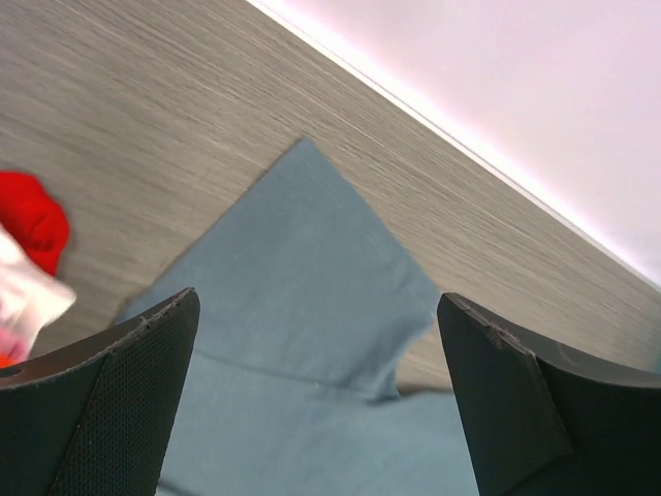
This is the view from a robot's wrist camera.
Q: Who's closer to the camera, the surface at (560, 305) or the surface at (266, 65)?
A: The surface at (266, 65).
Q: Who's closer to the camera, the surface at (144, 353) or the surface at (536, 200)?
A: The surface at (144, 353).
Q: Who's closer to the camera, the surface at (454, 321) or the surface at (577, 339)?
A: The surface at (454, 321).
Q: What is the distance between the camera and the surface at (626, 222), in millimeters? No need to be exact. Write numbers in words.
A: Four hundred forty-five millimetres.
